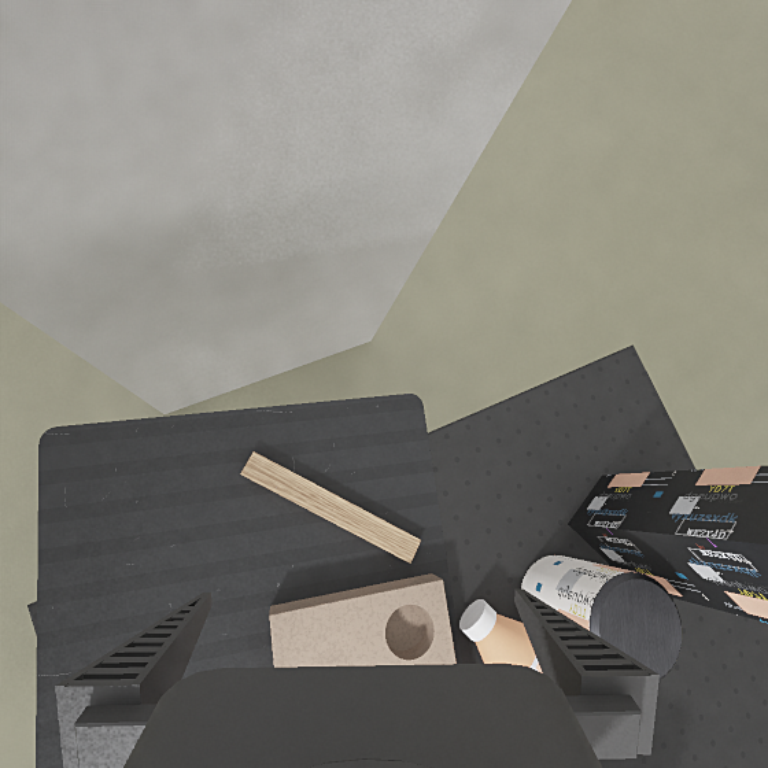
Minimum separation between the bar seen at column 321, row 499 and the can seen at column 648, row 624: 10.3 cm
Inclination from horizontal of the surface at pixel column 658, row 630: 0 degrees
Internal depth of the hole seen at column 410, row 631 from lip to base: 2.4 cm
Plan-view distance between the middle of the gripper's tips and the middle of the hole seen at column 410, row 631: 10.1 cm
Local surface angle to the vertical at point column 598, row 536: 0 degrees
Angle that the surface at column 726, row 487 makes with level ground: 90 degrees
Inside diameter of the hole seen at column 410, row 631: 4.0 cm
